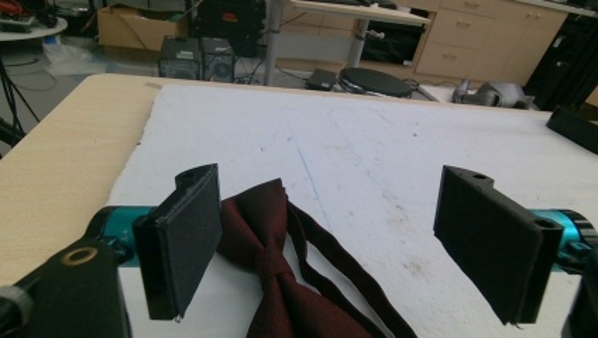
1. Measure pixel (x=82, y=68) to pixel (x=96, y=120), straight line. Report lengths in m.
2.11
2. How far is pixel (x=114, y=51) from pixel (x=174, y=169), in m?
2.53
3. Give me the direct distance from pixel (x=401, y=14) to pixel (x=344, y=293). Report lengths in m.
1.63
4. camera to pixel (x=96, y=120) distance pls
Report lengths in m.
0.29
